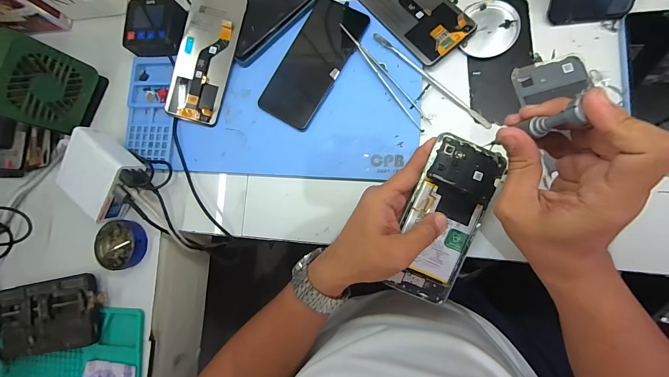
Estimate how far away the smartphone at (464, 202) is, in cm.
31.2
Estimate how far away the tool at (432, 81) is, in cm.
35.2
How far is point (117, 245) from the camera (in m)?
0.38
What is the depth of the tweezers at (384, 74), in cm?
35.5
